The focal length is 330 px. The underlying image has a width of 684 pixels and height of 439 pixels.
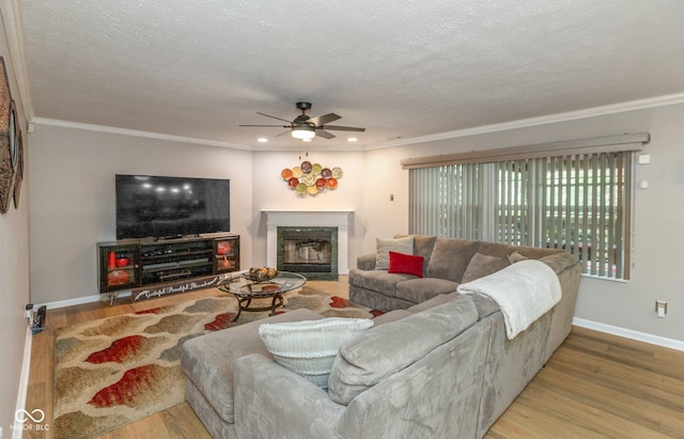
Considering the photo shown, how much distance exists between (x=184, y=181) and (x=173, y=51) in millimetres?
3285

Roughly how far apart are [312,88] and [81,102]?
2519mm

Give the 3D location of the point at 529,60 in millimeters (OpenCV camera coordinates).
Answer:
(1400, -1189, 2498)

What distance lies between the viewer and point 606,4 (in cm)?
178

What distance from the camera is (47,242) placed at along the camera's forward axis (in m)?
4.38

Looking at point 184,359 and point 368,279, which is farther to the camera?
point 368,279

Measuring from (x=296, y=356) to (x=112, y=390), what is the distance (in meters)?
1.92

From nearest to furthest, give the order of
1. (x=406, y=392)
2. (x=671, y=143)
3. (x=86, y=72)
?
(x=406, y=392) < (x=86, y=72) < (x=671, y=143)

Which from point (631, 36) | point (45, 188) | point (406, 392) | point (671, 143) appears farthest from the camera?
point (45, 188)

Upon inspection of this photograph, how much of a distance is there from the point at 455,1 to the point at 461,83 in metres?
1.34

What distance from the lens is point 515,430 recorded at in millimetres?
2158

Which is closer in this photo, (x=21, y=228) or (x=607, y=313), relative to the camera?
(x=21, y=228)

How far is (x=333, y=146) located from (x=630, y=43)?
4.59 metres

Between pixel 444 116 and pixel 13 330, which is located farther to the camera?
pixel 444 116

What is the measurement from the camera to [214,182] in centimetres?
564

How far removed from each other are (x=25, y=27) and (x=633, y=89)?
476 centimetres

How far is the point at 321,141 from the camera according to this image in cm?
584

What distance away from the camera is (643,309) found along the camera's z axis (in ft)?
11.6

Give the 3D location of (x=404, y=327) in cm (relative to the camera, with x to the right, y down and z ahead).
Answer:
(29, 50, 154)

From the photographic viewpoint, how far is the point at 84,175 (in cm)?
462

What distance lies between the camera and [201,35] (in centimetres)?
212

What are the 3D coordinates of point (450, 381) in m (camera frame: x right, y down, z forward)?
(0.51, 0.77, 1.59)

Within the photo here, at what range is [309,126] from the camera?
3.41 meters
